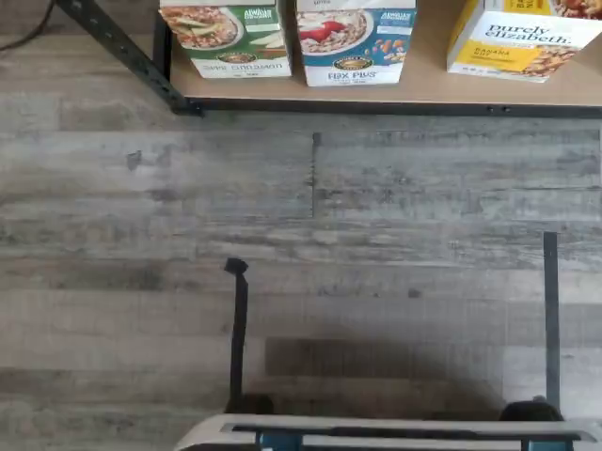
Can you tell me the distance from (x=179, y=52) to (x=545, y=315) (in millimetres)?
646

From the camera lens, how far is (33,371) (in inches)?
34.84

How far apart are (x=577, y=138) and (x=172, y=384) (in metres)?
0.708

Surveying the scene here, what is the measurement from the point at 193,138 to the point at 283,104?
15.8cm

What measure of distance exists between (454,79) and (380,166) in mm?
162

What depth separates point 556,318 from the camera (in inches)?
32.65

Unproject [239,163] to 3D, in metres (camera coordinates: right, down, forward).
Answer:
(-0.107, -0.112, 0.874)

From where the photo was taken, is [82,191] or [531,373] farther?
[82,191]

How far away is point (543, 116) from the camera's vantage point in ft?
2.747

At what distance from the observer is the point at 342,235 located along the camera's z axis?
857 mm

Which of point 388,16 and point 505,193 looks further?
point 505,193

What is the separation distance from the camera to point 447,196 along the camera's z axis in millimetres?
848

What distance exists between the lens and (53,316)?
886 mm

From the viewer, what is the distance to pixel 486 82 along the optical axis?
77.5 centimetres

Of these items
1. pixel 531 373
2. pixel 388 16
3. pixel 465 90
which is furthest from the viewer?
pixel 531 373

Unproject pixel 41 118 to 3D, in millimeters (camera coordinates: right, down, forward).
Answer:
(-421, -185, 901)

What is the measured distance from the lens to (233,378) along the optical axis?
2.831ft

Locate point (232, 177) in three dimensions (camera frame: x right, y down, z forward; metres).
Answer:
(-0.118, -0.091, 0.874)

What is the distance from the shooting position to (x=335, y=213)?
0.859 m

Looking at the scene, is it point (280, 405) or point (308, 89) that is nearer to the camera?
point (308, 89)

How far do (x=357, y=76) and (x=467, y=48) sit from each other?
0.140 metres

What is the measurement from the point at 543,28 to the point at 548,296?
395mm

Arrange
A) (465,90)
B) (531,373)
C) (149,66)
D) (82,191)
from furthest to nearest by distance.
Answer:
(82,191) > (531,373) > (465,90) > (149,66)
